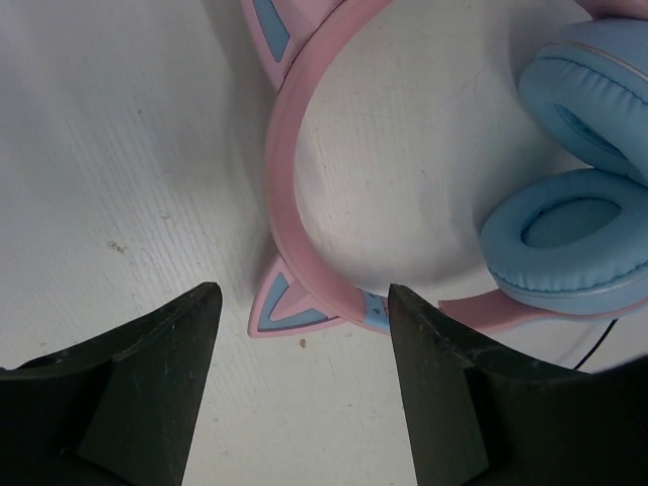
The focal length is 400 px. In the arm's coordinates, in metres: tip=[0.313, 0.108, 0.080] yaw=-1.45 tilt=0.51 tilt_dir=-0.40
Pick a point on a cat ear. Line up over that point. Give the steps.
Cat ear: pixel (286, 304)
Spot straight below the gripper: (282, 246)
Offset right in the image ≈ 0.002 m
Offset up in the image ≈ -0.035 m
Image right, in the arm's axes = (cos(yaw), sin(yaw)) = (cos(-1.45), sin(-1.45)) = (0.121, -0.993)
Image up, in the arm's axes = (-sin(yaw), cos(yaw)) = (0.993, 0.121)
Move = offset right * image right + offset up * image up = 0.002 * (0.121, -0.993) + (-0.035) * (0.993, 0.121) = (-0.035, -0.006) m
Goal = tip + move = (0.313, 0.108) + (-0.035, -0.006) = (0.278, 0.102) m
Distance to move = sqrt((-0.035)^2 + (-0.006)^2) = 0.036 m
Already lined up (within 0.02 m)? 0.036 >= 0.02, so no
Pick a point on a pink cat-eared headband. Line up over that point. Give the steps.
Pink cat-eared headband: pixel (290, 172)
Spot straight below the gripper: (282, 246)
Offset right in the image ≈ 0.007 m
Offset up in the image ≈ 0.032 m
Image right, in the arm's axes = (cos(yaw), sin(yaw)) = (cos(-1.45), sin(-1.45)) = (0.121, -0.993)
Image up, in the arm's axes = (-sin(yaw), cos(yaw)) = (0.993, 0.121)
Move = offset right * image right + offset up * image up = 0.007 * (0.121, -0.993) + 0.032 * (0.993, 0.121) = (0.033, -0.003) m
Goal = tip + move = (0.313, 0.108) + (0.033, -0.003) = (0.346, 0.105) m
Distance to move = sqrt(0.033^2 + (-0.003)^2) = 0.033 m
Already lined up (within 0.02 m)? 0.033 >= 0.02, so no
